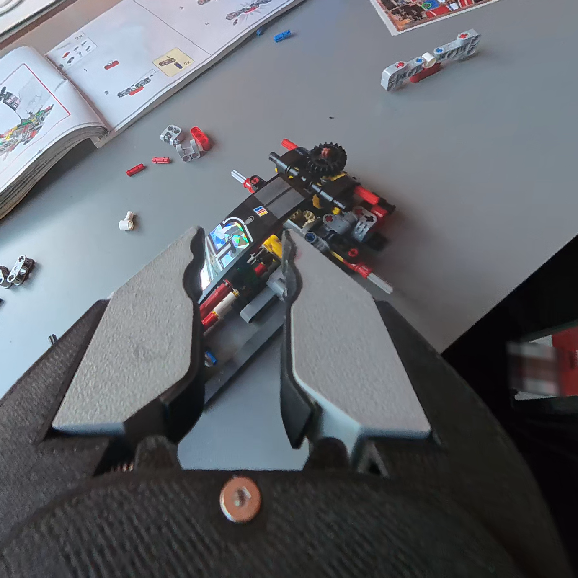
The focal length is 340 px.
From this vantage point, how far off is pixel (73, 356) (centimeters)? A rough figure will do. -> 7 centimeters.
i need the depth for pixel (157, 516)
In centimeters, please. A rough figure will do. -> 5 centimeters.
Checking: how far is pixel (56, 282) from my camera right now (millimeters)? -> 236 millimeters.
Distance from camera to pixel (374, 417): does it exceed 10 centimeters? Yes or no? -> No.
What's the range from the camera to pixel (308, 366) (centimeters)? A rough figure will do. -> 8 centimeters.
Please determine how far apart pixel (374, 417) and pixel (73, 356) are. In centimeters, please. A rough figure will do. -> 7 centimeters.
